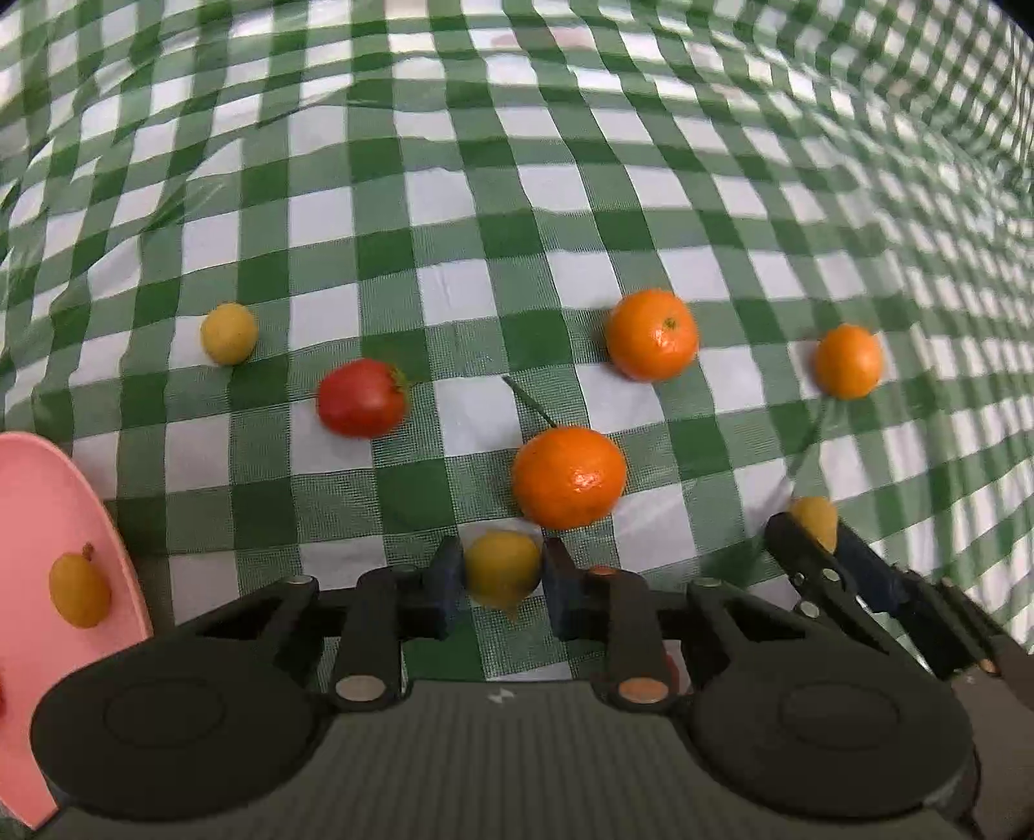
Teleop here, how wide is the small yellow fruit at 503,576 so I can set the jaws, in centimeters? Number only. 2.3
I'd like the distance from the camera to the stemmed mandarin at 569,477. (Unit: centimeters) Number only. 15.9
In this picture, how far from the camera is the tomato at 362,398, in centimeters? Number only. 16.9
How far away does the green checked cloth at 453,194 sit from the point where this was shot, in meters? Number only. 0.222
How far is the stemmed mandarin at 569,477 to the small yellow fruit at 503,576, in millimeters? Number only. 44
